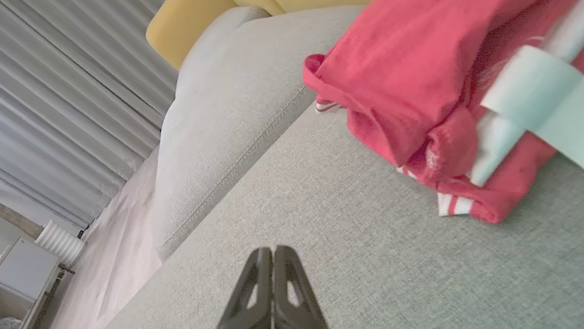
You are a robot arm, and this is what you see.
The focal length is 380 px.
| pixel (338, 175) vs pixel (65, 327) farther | pixel (65, 327) |
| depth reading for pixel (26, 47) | 10.6ft |
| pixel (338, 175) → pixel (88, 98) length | 12.3ft |
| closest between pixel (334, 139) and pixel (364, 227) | pixel (364, 227) |
